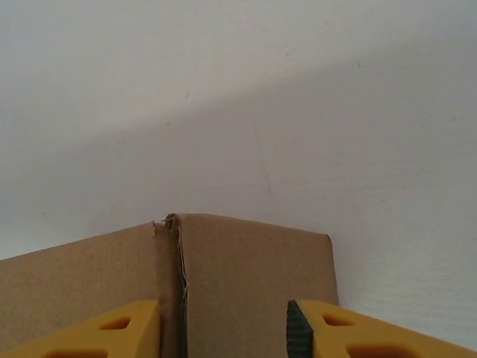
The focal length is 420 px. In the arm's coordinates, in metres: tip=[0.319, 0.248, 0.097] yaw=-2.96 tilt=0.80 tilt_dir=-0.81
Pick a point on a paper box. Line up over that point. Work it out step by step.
Paper box: pixel (251, 273)
Spot straight below the gripper: (236, 324)
Error right in the picture ≈ -0.005 m (as if seen from straight overhead; perspective puts the point's pixel right of the landing spot)
Error up in the picture ≈ 0.010 m
Picture right, in the arm's axes = (cos(yaw), sin(yaw)) = (cos(-2.96), sin(-2.96)) = (-0.984, -0.181)
Picture up, in the arm's axes = (-sin(yaw), cos(yaw)) = (0.181, -0.984)
Move = error right × picture right + error up × picture up = -0.005 × (-0.984, -0.181) + 0.010 × (0.181, -0.984) = (0.007, -0.009) m
Goal = tip + move = (0.319, 0.248) + (0.007, -0.009) = (0.326, 0.239) m
Distance to move = √(0.007² + (-0.009)²) = 0.011 m
Already lined up (within 0.02 m)? 0.011 < 0.02, so yes
